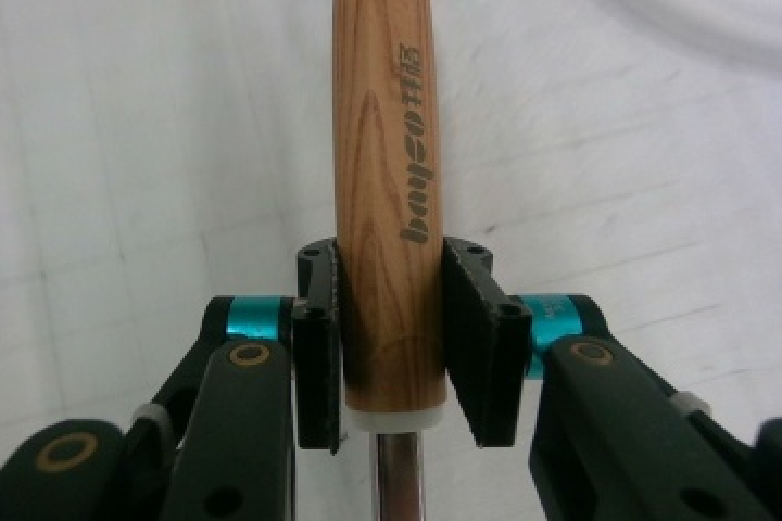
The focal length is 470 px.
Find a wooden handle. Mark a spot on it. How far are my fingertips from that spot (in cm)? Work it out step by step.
Where the fingertips would meet: pixel (378, 287), depth ≈ 11.2 cm
Wooden handle: pixel (387, 157), depth ≈ 9.2 cm
Ahead = object depth - fingertip depth = 9.2 - 11.2 = -2.0 cm
Right of the fingertips ≈ 0.0 cm
Down from the fingertips ≈ -2.6 cm
Distance = √(ahead² + right² + down²) = √((-2.0)² + 0.0² + (-2.6)²) = 3.3 cm
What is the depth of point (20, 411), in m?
0.133
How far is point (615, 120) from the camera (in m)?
0.152
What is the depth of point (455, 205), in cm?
14.6
